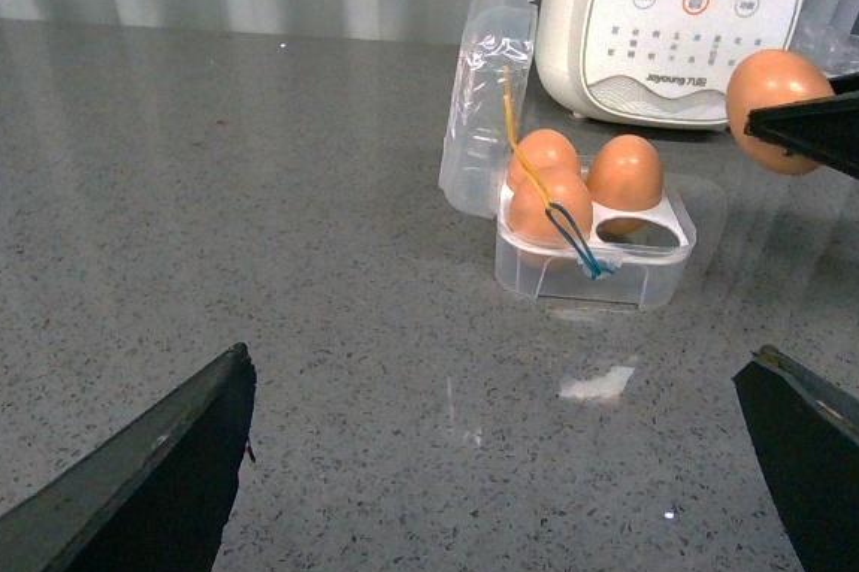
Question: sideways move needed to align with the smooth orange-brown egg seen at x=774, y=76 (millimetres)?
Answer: 129 mm to the right, roughly.

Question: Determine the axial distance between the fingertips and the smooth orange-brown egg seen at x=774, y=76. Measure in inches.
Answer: 6.7 in or so.

